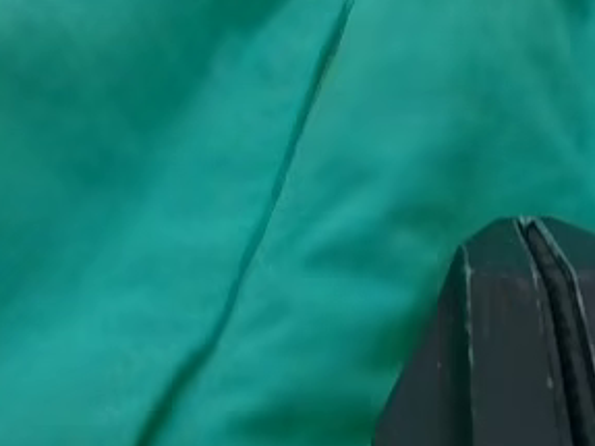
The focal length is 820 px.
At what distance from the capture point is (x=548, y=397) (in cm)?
6.1

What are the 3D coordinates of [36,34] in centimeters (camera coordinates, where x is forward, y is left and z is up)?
(10.9, 3.3, 2.4)

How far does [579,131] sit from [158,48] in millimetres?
59

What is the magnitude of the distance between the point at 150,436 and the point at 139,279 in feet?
0.068

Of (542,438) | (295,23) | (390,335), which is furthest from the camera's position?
(295,23)

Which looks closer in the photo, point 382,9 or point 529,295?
point 529,295

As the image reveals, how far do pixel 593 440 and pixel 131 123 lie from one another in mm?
74

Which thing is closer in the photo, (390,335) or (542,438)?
(542,438)

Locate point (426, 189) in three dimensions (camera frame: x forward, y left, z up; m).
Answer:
(0.094, -0.015, 0.004)

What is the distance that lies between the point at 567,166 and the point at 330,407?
44mm

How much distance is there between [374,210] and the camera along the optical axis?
0.093m

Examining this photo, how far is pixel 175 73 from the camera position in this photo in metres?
0.116

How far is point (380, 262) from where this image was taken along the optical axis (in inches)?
3.53

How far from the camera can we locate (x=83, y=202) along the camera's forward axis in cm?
10.6

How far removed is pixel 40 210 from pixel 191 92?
1.03 inches

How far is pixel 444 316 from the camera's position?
72 mm

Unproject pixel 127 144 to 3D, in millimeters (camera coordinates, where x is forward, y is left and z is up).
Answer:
(110, 22, 10)

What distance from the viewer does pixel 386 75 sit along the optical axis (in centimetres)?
10.3

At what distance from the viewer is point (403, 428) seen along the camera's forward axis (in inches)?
2.53

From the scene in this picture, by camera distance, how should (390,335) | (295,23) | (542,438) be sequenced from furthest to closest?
(295,23), (390,335), (542,438)

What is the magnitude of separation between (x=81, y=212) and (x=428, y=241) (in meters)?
0.043

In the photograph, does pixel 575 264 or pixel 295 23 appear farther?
pixel 295 23

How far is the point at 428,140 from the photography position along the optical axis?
9.7 cm
